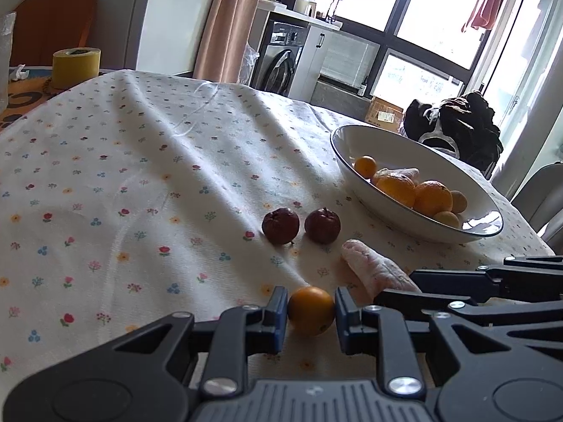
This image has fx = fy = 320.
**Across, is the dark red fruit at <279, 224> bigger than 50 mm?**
No.

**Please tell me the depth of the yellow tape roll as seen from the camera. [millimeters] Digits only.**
308

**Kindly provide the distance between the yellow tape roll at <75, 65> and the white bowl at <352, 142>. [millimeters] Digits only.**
403

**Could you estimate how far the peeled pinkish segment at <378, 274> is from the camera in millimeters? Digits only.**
169

